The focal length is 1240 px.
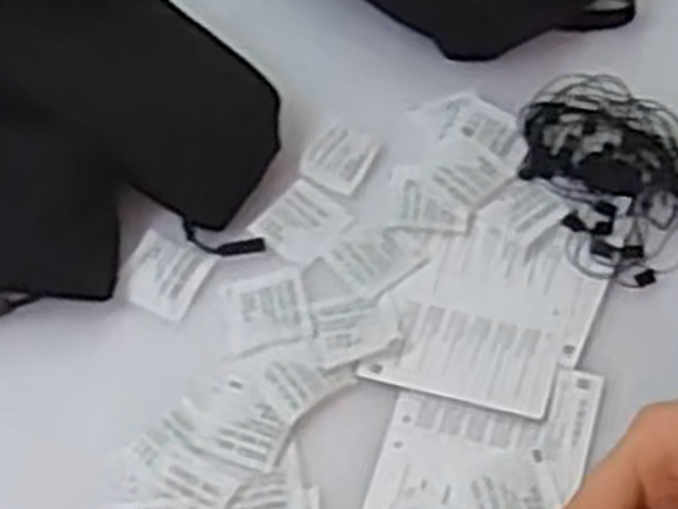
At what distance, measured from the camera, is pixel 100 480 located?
575 millimetres

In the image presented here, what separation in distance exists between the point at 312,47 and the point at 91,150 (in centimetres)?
13.3

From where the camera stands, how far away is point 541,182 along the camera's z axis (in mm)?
634

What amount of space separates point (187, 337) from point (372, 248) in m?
0.101

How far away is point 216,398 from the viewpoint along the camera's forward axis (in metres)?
0.592

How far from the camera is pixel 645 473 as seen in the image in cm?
36.9

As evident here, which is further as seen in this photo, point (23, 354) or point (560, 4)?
point (560, 4)

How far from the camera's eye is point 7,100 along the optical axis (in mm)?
667

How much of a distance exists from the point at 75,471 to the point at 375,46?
27.8 centimetres

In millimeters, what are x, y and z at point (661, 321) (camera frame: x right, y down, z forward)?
(156, 32, 596)

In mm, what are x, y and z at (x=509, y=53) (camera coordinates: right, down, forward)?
(95, -112, 681)

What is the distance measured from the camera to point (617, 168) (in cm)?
63.5

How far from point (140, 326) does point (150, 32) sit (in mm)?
165

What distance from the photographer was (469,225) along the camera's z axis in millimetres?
631

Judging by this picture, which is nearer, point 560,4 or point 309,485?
point 309,485

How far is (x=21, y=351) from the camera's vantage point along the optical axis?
2.004ft

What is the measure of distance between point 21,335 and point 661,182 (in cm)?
32.9

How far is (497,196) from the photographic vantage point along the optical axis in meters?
0.634

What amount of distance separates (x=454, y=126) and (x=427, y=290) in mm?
97

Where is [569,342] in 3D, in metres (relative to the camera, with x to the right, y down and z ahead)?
(0.110, 0.042, 0.589)
